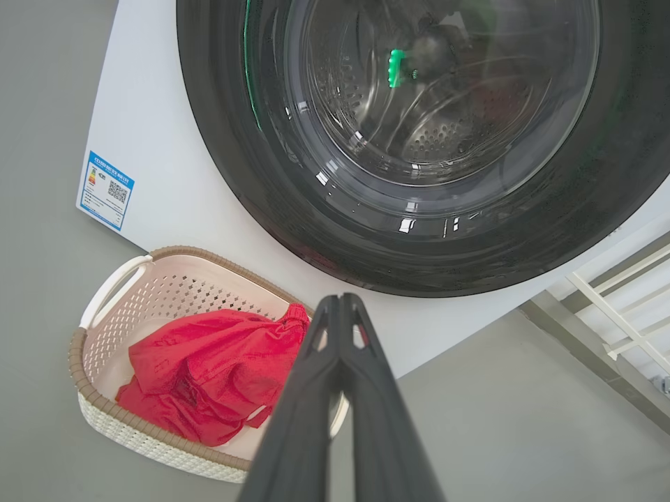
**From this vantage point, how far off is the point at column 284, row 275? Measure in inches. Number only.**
19.1

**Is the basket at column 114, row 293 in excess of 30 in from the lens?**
nope

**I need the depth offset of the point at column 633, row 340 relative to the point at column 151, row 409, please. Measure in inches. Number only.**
33.3

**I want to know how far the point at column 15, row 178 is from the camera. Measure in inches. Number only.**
19.2

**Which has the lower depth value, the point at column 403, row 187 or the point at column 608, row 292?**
point at column 403, row 187

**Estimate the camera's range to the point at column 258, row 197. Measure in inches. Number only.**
15.0

